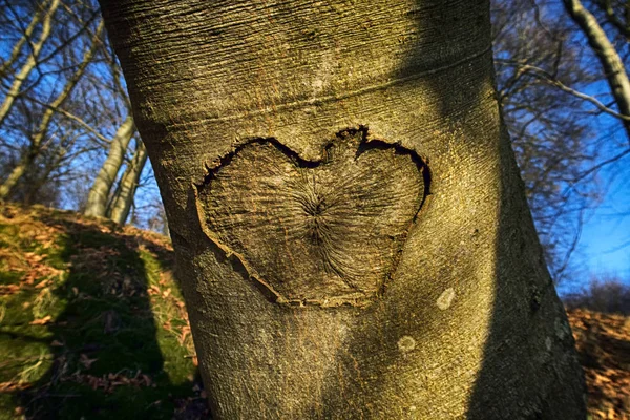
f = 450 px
Does a 0.3m opening suffice to grasp the carved heart at <315, 216> across its width? -> Yep.
i need the depth for the carved heart at <315, 216> -> 0.517m.
